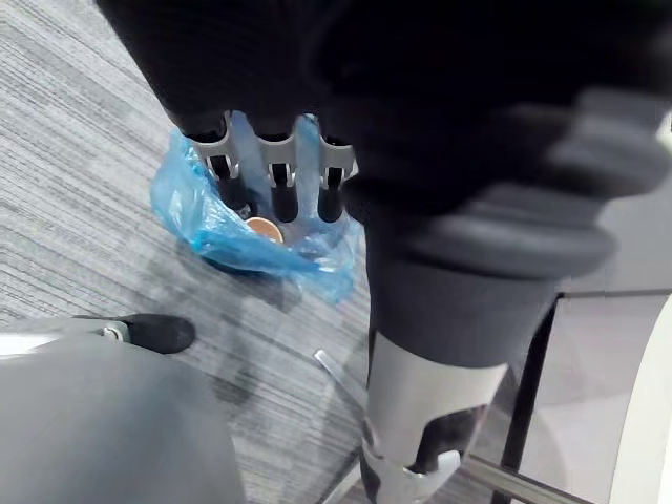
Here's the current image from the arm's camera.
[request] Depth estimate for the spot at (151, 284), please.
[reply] 53.4 cm
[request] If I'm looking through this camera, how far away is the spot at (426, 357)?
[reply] 7.6 cm
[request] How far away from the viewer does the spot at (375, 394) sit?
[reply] 9.7 cm
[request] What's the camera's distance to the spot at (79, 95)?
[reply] 51.1 cm
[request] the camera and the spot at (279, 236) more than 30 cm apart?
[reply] Yes
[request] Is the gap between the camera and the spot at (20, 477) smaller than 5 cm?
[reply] No
